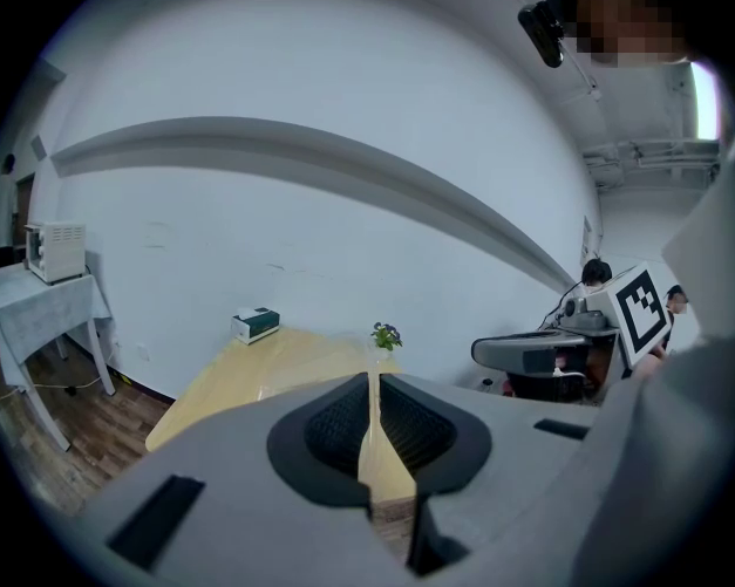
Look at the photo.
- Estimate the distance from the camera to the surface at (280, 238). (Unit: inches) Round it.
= 25
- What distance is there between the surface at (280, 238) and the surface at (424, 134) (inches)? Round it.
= 27
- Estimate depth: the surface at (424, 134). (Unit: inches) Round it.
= 20
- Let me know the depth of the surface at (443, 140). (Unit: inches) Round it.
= 21
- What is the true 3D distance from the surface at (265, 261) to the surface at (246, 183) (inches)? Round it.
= 13
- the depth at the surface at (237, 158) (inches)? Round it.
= 20
